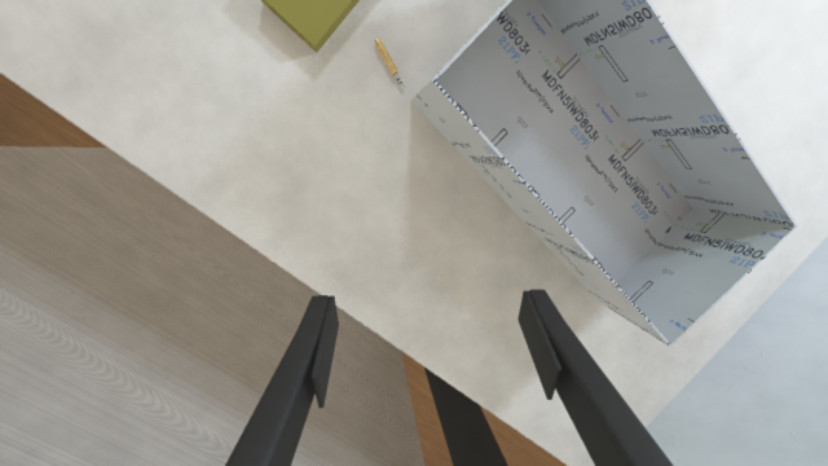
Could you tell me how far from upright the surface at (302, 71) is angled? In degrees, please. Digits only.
90

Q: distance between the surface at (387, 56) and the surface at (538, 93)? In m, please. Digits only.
0.152

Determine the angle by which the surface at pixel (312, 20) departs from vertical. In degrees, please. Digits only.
90

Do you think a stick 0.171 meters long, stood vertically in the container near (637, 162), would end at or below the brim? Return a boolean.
false

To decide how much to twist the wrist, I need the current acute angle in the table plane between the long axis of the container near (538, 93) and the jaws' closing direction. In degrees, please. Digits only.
46

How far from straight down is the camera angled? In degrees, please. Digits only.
15

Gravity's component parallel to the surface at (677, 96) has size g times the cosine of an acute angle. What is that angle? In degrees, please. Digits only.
0

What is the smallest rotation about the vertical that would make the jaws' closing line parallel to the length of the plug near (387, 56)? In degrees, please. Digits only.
60

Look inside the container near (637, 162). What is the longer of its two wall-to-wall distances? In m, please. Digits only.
0.304

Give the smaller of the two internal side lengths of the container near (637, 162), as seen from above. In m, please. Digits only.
0.146

